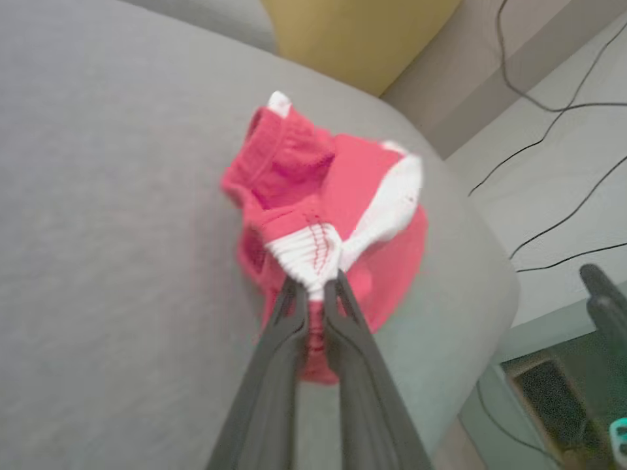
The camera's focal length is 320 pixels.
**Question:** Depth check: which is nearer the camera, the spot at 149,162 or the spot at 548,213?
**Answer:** spot at 149,162

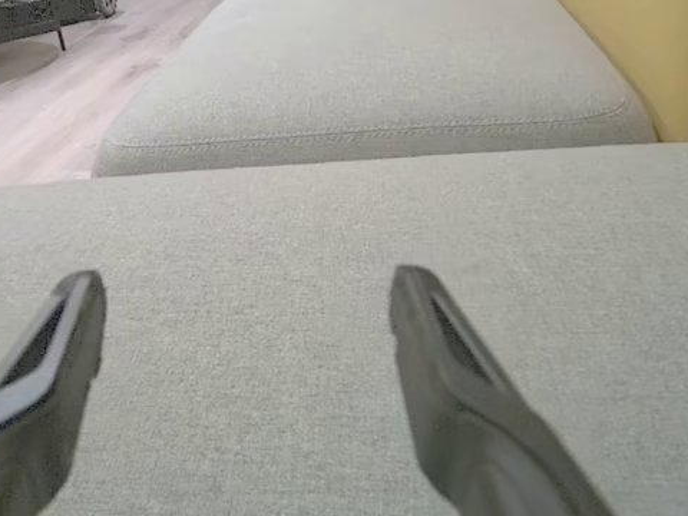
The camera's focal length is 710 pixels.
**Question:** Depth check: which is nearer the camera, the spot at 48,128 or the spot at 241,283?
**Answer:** spot at 241,283

